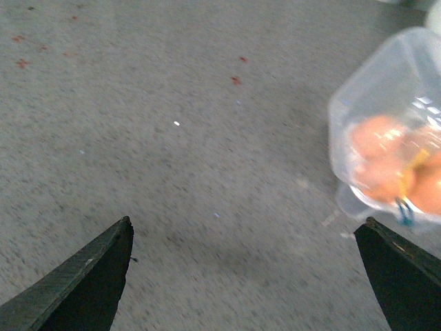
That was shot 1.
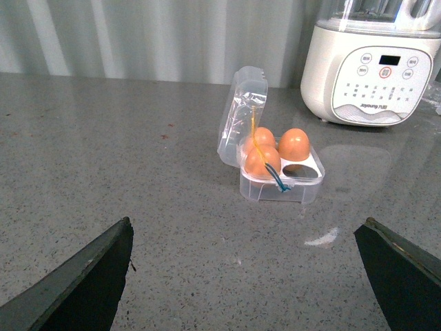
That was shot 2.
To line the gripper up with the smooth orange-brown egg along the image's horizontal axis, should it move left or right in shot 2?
right

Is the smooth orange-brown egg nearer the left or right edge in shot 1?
right

